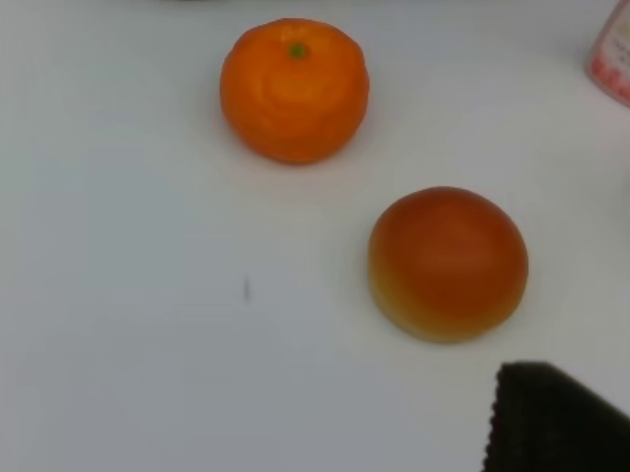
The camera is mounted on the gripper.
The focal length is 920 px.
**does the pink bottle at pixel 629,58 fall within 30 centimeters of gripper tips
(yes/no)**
no

